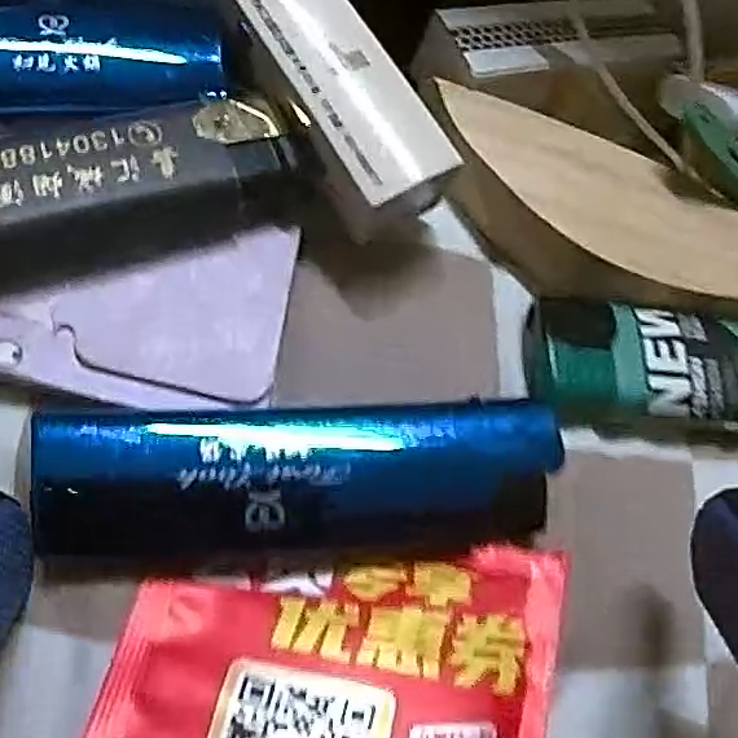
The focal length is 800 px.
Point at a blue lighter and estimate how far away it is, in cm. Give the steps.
Pixel: (293, 471)
Edges: (291, 409), (295, 559)
Span in pixels = sqrt((295 - 291)^2 + (559 - 409)^2) = 150 px
True span: about 2.2 cm
Depth = focal length * true span / span in pixels = 800 * 2.2 / 150 = 11.7 cm
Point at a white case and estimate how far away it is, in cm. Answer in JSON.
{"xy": [338, 89], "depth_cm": 13.1}
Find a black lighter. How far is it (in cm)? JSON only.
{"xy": [66, 200], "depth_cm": 11.7}
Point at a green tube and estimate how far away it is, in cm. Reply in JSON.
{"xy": [701, 374], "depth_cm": 13.3}
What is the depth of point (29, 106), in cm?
13.0
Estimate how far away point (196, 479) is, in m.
0.104
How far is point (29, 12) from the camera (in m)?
0.133
